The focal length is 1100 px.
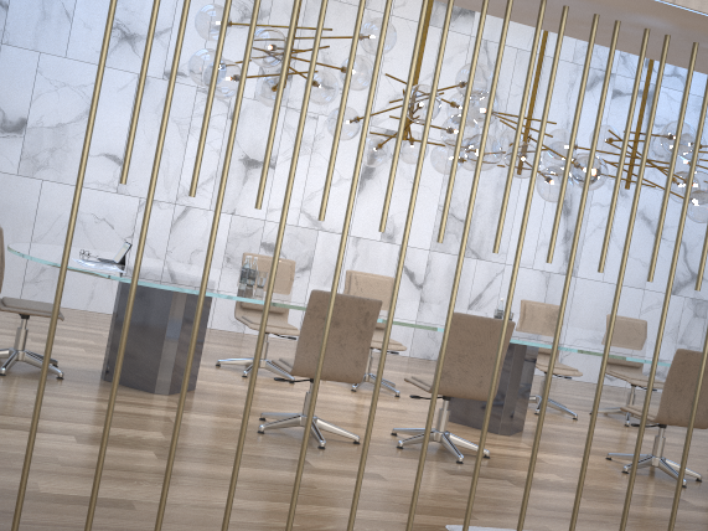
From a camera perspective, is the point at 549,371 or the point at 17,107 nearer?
the point at 549,371

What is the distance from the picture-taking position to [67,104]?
1103cm

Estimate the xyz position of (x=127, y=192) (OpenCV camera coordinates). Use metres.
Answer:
(-2.35, -0.75, 11.34)

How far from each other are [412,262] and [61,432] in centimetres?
687

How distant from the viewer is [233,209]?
11.8 metres

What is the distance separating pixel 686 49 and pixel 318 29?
1.87m

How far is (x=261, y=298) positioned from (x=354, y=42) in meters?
3.67

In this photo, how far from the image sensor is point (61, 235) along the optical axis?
1116cm

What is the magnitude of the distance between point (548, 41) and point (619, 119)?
1.35m

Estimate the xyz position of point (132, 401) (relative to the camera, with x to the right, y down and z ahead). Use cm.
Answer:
(-148, 91, 738)

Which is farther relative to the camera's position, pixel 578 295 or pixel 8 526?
pixel 578 295

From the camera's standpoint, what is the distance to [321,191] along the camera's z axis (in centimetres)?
1210

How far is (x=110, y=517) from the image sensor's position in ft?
16.0

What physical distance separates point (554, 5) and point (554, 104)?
344 inches

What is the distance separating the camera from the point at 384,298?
9562mm

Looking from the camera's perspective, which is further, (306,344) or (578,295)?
(578,295)

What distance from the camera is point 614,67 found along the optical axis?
521 inches

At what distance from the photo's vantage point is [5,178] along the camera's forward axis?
35.8 ft

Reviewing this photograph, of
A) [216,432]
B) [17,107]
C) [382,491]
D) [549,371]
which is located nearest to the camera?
[549,371]

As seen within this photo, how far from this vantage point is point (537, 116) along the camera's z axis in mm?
12944

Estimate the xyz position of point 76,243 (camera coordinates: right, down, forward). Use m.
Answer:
(-2.84, -0.22, 11.22)

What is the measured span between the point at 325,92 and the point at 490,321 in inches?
95.6

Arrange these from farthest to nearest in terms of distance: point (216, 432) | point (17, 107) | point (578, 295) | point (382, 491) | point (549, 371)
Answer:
point (578, 295), point (17, 107), point (216, 432), point (382, 491), point (549, 371)
